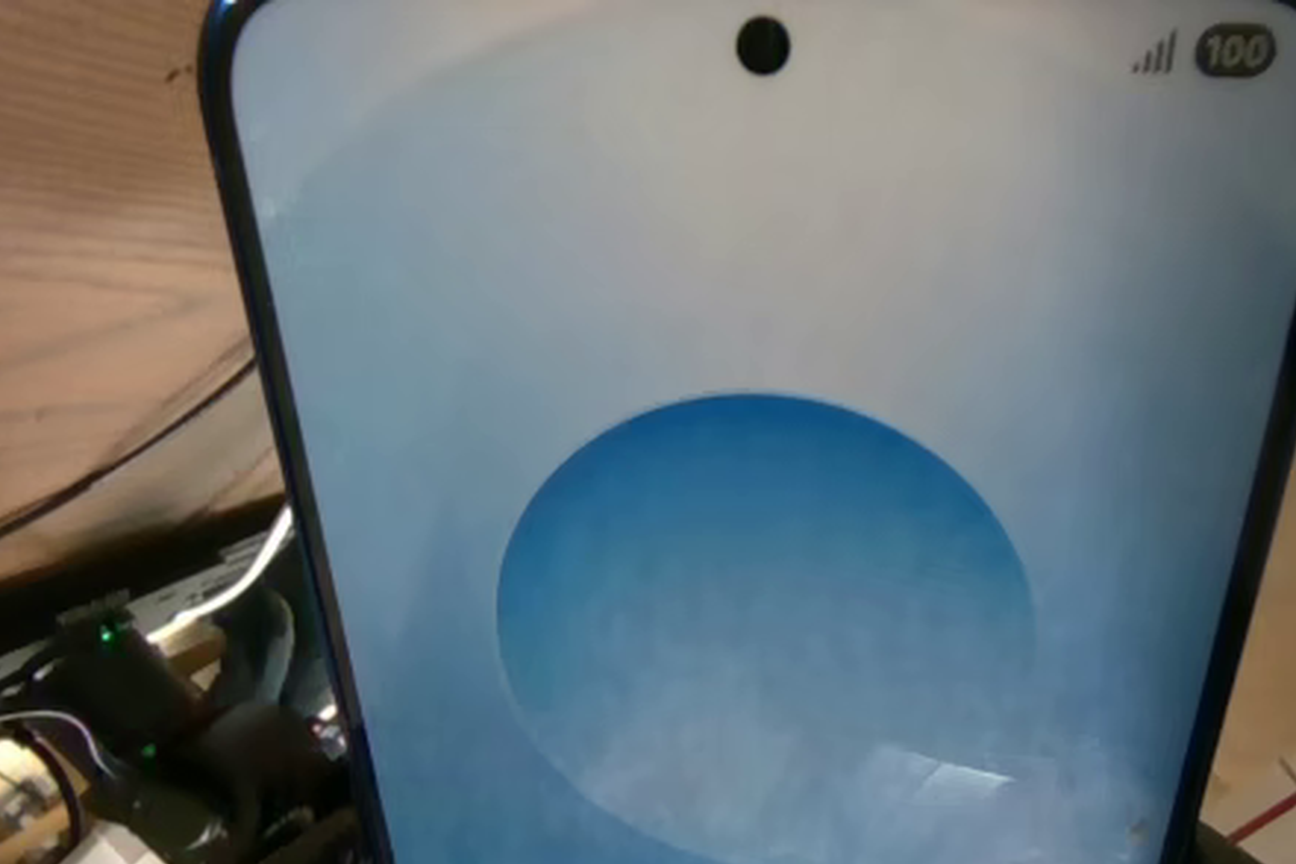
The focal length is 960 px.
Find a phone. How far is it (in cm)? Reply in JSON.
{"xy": [789, 304], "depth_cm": 6.7}
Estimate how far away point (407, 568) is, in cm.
7.6
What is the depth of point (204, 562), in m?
0.55
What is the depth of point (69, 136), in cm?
24.0
